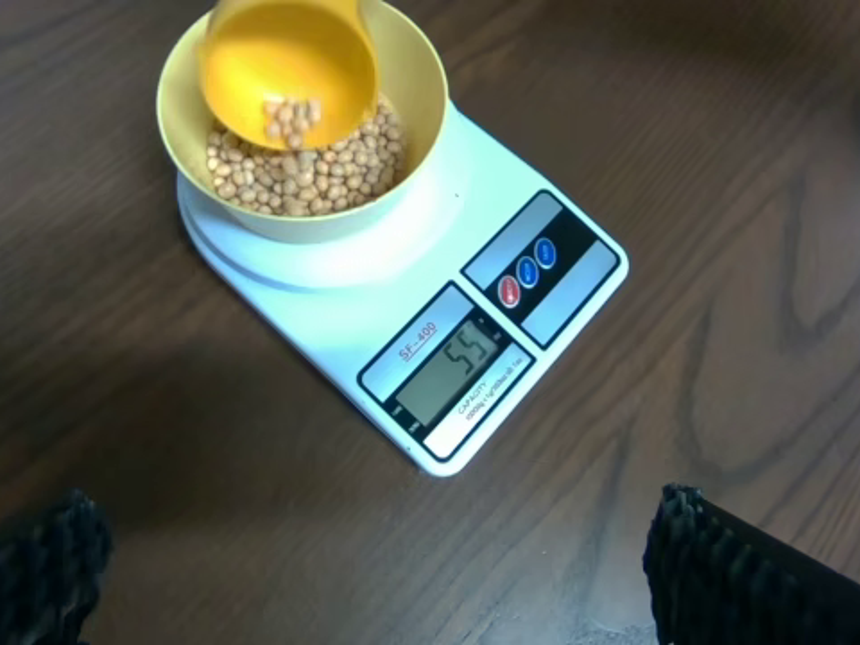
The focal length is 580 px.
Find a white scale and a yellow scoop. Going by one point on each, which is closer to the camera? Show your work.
White scale: at (432, 307), depth ≈ 27.4 cm
Yellow scoop: at (289, 47), depth ≈ 22.1 cm
Comparison: 22.1 < 27.4
Closer to the camera: yellow scoop
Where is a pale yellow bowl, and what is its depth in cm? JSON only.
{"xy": [416, 90], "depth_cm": 26.2}
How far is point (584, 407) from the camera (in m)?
0.281
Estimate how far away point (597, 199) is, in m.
0.326
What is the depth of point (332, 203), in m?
0.259
